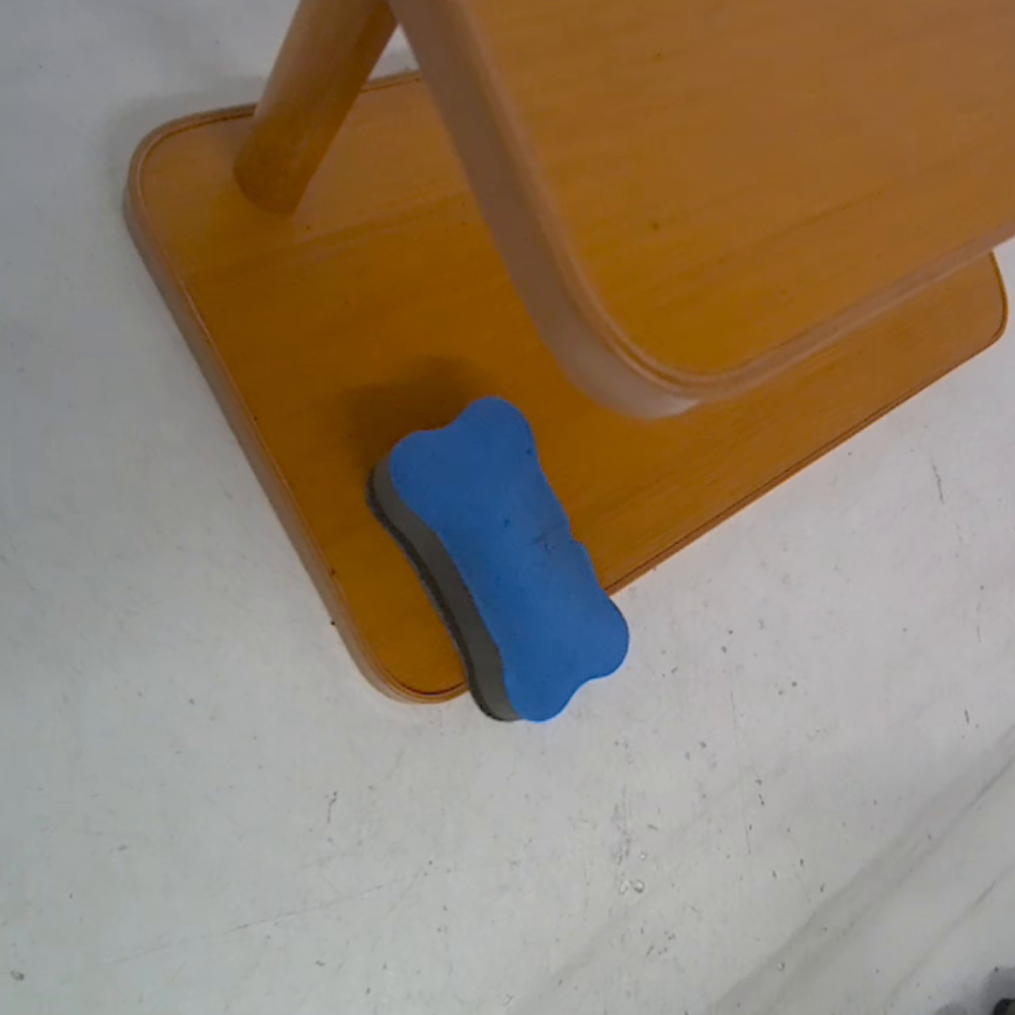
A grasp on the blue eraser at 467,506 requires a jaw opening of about 4 centimeters.
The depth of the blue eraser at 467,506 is 21 centimeters.
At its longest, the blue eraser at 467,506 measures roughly 7 centimeters.
